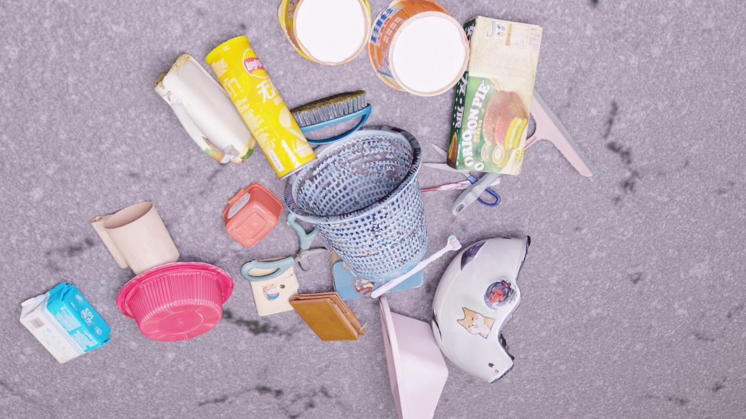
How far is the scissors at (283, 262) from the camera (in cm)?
93.8
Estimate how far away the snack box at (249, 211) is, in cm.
91.0
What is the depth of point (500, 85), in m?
0.839
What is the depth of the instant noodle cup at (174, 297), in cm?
92.6
